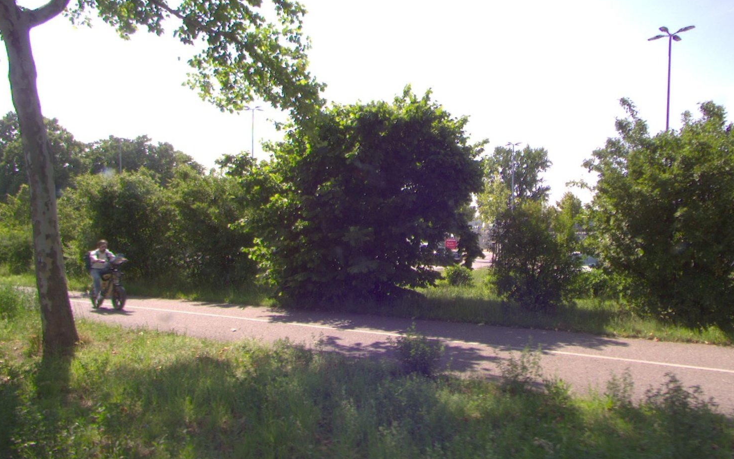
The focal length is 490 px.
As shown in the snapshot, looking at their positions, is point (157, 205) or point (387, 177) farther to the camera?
point (157, 205)

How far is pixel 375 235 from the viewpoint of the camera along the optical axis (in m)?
12.3

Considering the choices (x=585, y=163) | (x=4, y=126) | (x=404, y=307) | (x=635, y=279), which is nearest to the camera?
(x=635, y=279)

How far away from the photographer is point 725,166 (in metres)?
7.90

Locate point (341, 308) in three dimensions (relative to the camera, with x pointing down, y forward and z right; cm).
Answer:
(175, 1137, -57)

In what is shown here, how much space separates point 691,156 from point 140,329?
9819 millimetres

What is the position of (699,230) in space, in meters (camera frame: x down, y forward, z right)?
(0.01, 7.72, 5.56)

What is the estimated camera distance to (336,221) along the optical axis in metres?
12.7

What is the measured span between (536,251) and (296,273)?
5796 millimetres

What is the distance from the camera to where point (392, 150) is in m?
11.5

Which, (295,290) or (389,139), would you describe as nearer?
(389,139)

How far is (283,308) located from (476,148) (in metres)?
6.56

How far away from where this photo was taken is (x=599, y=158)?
29.9 feet

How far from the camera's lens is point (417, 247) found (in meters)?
11.8

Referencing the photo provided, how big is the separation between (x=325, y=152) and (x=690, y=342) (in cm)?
804

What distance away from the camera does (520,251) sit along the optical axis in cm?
1014

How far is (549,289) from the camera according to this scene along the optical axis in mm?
10142

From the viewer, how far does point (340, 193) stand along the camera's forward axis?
11096mm

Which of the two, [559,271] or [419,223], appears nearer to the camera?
[559,271]

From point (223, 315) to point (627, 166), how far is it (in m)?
8.82

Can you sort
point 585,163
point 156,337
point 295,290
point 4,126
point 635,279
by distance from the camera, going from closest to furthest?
point 156,337, point 635,279, point 585,163, point 295,290, point 4,126

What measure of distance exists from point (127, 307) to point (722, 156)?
13460 mm

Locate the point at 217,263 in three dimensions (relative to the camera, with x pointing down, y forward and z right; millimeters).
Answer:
(1045, 16219, -4766)
